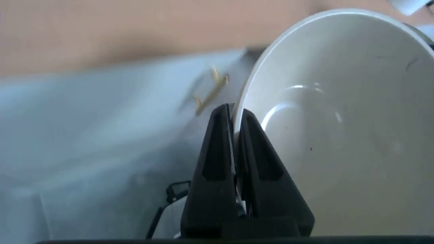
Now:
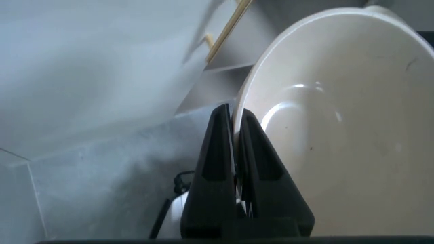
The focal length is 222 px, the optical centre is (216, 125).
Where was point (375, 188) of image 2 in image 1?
out of view
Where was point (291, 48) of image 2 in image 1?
moved
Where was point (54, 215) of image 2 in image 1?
out of view
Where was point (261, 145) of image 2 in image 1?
on the gripper
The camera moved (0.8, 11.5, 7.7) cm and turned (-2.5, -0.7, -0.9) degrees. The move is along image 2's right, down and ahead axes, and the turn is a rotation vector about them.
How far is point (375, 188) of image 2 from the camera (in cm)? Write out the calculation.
In image 1: out of view, so can't triangulate
Depth by eye ≈ 15.6 cm
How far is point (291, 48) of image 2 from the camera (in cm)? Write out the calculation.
In image 1: it moved, so can't triangulate
Depth by eye ≈ 13.1 cm
